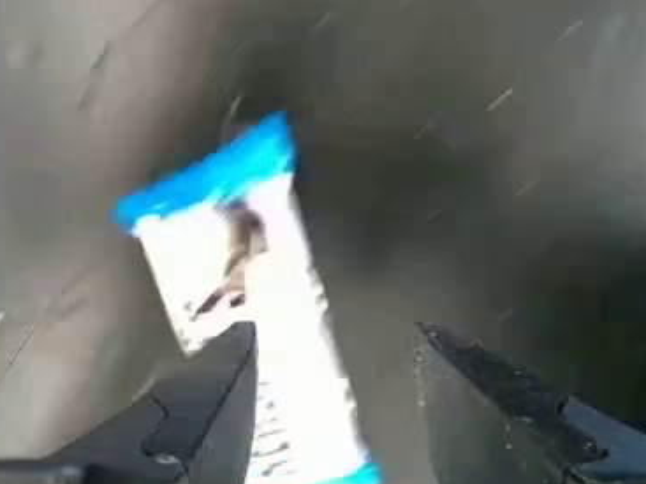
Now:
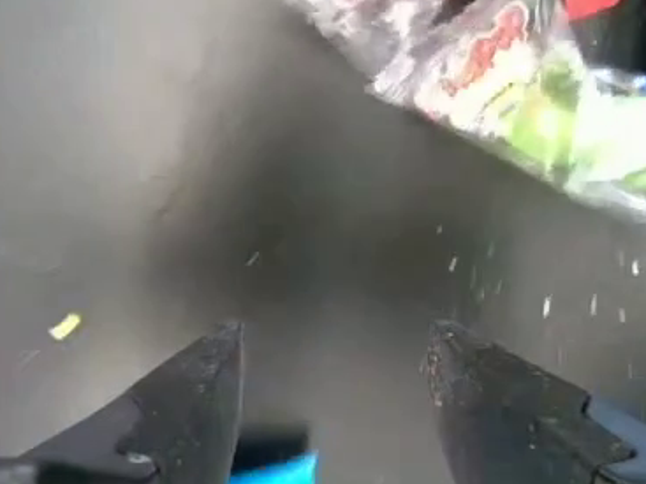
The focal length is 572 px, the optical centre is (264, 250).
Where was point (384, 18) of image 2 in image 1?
out of view
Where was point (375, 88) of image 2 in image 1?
out of view
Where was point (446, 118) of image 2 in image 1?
out of view
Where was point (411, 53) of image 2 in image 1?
out of view
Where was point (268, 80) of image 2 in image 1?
out of view
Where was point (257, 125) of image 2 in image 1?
out of view
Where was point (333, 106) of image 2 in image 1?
out of view
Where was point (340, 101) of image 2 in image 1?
out of view
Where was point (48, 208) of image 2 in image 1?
out of view
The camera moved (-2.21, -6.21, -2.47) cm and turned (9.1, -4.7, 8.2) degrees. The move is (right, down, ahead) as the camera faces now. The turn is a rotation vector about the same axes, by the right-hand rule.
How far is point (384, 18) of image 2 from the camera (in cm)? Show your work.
Match in image 1: out of view, so can't triangulate
Estimated depth ≈ 11.1 cm
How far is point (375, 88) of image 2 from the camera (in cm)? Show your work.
Match in image 1: out of view, so can't triangulate
Estimated depth ≈ 12.3 cm
